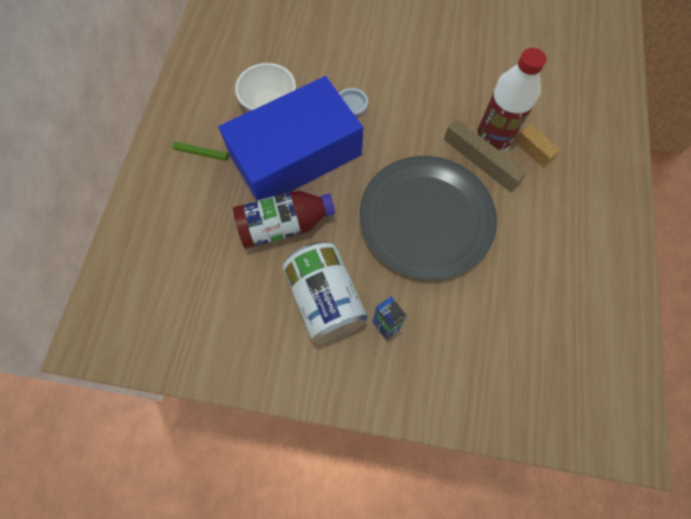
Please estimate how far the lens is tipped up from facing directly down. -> 21 deg.
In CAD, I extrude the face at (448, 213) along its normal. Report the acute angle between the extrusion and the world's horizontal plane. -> 90 deg.
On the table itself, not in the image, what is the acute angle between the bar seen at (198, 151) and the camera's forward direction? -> 76 deg.
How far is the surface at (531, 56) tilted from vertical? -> 90 deg.
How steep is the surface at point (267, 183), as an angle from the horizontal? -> 90 deg.
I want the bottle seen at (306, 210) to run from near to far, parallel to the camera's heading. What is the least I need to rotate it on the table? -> 74 deg.
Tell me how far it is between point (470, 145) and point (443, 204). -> 0.095 m.
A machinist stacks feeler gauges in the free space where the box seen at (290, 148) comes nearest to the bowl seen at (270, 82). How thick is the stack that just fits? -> 0.009 m.
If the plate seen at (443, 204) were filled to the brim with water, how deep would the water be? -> 0.012 m.
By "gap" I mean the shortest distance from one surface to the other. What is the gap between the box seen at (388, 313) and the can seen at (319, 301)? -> 0.008 m.
